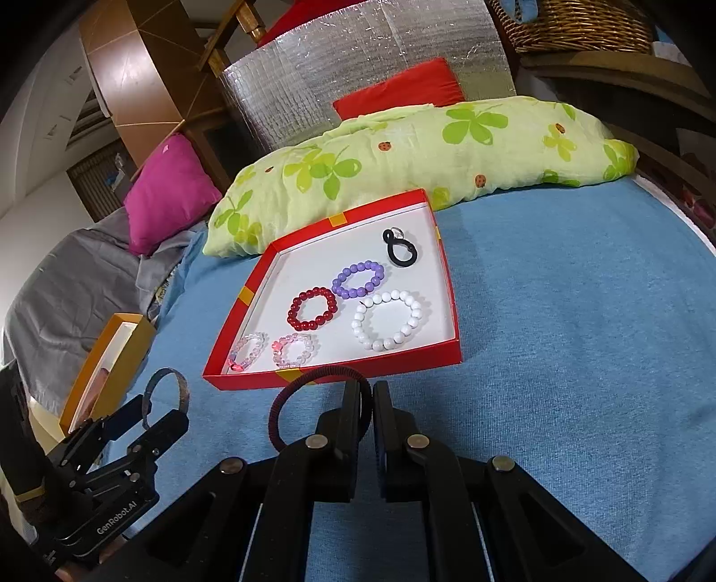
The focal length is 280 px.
What's the camera-distance offset of the point at (145,321) beyond the point at (236,350) (cm)? Number only. 17.0
Less than 20cm between the lens and the point at (262,304)? nope
How far is the point at (360,496) from the point at (305,249) (cm)? Number only. 36.1
Using depth, how far is the point at (295,186) from the point at (236,350) (cm)? Number only. 28.3
what is distance of the point at (295,186) to the camera
Measure in cm. Number only. 41.7
How far is the point at (360,496) from where the picture was taken (cm)? Number only. 15.7
I need the actual distance from the point at (140,385) to the point at (262,304), not the on-screen one. Measure in cm. Number only. 32.5
